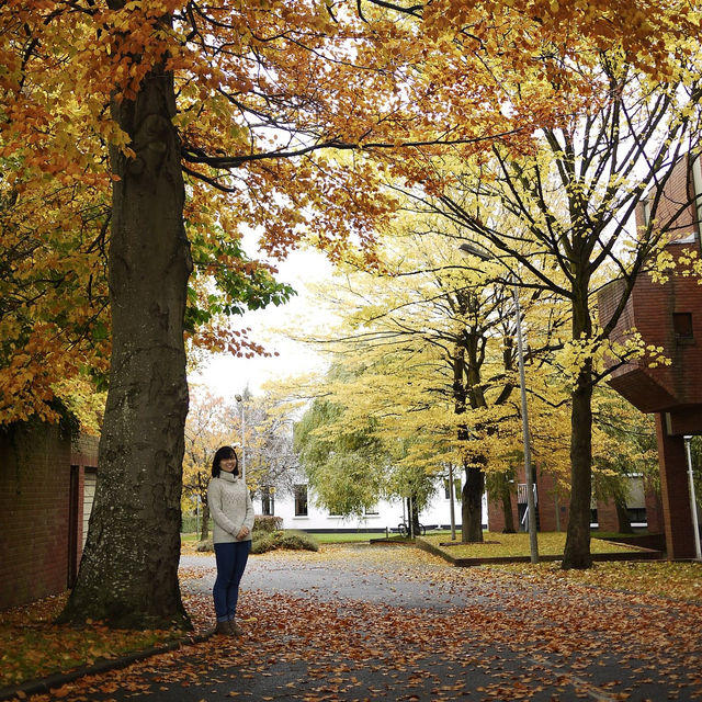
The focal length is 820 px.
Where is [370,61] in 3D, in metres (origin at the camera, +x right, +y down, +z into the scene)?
(0.28, -4.23, 12.01)

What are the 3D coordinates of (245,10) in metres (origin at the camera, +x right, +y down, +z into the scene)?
(-1.12, -3.61, 8.70)

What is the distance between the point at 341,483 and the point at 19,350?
25.3 m

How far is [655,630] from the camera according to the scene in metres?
8.73

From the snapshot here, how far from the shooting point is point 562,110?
44.4 feet

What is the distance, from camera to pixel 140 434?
876 cm

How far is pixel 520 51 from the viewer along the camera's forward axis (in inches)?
445

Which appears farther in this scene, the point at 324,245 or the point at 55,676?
the point at 324,245

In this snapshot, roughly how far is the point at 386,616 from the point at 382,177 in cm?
1079

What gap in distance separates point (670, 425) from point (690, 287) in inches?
150

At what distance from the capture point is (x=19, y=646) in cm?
712

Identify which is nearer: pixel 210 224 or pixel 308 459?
pixel 210 224

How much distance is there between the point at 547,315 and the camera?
2506 centimetres

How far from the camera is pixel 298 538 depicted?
34.1m

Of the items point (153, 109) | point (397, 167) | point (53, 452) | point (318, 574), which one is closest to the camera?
point (153, 109)

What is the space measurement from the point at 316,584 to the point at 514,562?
277 inches

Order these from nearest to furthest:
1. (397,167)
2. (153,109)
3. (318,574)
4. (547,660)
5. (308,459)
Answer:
(547,660) < (153,109) < (397,167) < (318,574) < (308,459)

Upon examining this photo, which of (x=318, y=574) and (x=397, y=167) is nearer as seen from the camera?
(x=397, y=167)

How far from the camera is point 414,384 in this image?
89.5 feet

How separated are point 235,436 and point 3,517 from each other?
3770cm

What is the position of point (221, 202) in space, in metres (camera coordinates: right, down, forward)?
(-2.30, -2.63, 14.52)

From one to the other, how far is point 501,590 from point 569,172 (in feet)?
31.4

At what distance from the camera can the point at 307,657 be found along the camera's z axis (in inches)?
298
